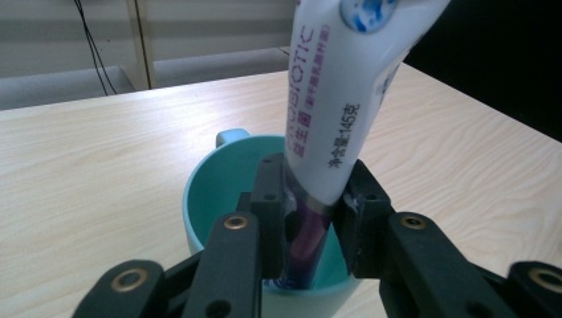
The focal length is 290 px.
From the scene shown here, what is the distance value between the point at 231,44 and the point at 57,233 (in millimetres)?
1421

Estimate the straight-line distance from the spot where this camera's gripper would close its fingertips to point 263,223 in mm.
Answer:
41

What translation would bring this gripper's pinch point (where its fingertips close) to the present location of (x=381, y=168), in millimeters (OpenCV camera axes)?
(98, 3, 197)

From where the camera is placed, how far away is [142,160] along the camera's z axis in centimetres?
26.8

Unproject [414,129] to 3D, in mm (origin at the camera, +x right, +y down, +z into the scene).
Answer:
(178, -40, 385)

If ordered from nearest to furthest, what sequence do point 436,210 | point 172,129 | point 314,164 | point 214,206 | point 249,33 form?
point 314,164, point 214,206, point 436,210, point 172,129, point 249,33

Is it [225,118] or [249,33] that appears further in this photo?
[249,33]

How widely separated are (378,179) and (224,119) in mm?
184

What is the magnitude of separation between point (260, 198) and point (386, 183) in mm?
243

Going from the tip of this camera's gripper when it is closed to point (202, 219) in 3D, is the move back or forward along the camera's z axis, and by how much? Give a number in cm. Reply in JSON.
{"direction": "forward", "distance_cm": 1.8}

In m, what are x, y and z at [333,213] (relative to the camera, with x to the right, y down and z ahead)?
(0.016, 0.017, 0.089)

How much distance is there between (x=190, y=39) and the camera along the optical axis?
52.41 inches

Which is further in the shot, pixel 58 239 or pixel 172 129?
pixel 172 129

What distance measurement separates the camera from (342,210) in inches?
3.39

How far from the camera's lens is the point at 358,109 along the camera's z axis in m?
0.065

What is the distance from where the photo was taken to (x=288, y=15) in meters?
1.551

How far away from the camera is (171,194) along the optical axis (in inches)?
9.59

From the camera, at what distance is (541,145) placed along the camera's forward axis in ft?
1.329

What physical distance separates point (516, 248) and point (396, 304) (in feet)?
0.860

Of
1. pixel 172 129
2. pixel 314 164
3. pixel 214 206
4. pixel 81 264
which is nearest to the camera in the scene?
pixel 314 164

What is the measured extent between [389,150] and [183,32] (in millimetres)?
1245

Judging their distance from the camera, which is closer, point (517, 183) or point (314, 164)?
point (314, 164)

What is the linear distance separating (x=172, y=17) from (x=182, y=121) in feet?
3.683

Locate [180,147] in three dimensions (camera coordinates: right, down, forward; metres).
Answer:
(-0.101, -0.012, 0.289)

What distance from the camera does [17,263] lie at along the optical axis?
18.4cm

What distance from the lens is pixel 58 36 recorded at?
1.035m

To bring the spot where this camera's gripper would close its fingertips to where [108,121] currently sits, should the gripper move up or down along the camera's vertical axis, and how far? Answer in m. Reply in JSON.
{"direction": "up", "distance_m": 0.048}
